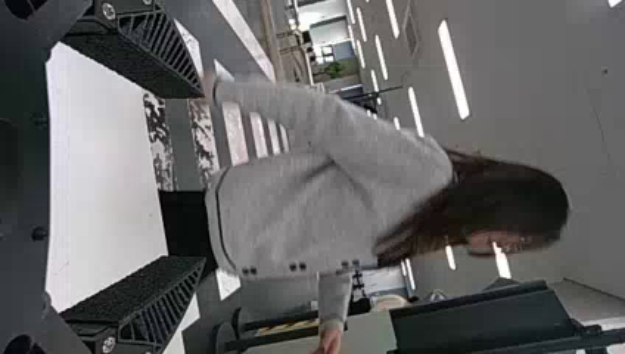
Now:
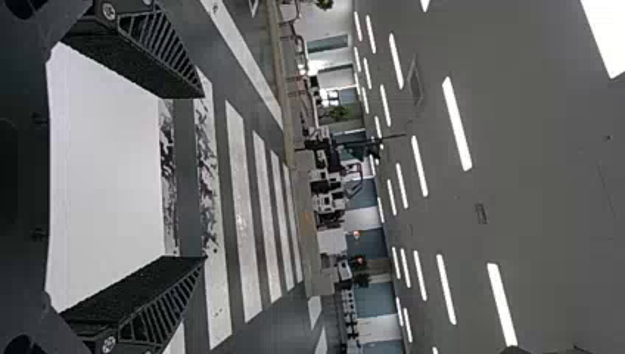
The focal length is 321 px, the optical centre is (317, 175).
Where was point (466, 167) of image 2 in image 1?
[463, 115]
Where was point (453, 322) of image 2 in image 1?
[453, 268]
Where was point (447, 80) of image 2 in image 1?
[443, 24]
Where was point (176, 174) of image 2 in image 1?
[170, 136]
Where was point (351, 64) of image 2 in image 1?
[344, 15]
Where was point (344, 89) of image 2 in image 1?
[338, 43]
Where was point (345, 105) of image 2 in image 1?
[340, 60]
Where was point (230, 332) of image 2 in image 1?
[239, 285]
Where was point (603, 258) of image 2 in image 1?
[594, 194]
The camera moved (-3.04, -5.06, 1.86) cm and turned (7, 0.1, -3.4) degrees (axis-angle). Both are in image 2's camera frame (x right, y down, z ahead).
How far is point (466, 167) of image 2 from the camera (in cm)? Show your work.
In image 1: (463, 115)
Lens distortion: small
Without the rotation = (463, 115) rotated by (-7, -0.1, 3.4) degrees = (462, 163)
Shift in x = 462 − 466 = -4 px, too small to triangulate
Estimated depth ≈ 406.5 cm
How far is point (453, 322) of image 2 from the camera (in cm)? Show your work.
In image 1: (453, 268)
Lens distortion: small
Without the rotation = (453, 268) rotated by (-7, -0.1, 3.4) degrees = (451, 321)
Shift in x = 451 − 453 = -2 px, too small to triangulate
Estimated depth ≈ 580.1 cm
